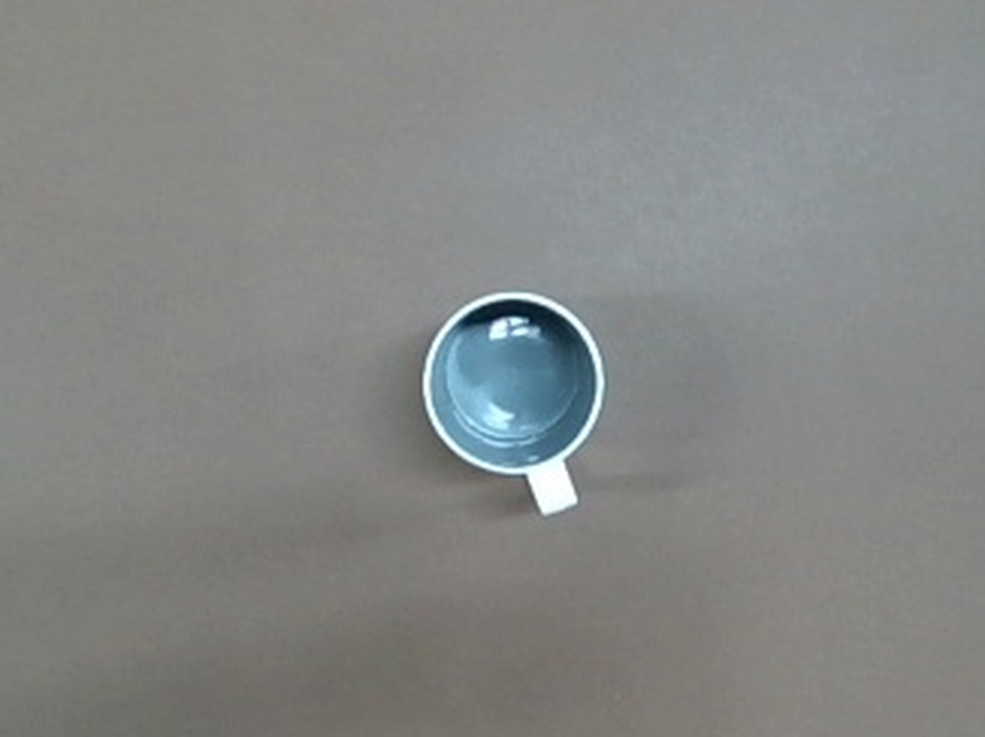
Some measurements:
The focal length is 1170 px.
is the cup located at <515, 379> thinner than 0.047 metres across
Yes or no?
no
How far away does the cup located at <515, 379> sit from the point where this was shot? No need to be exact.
Roughly 62 centimetres.
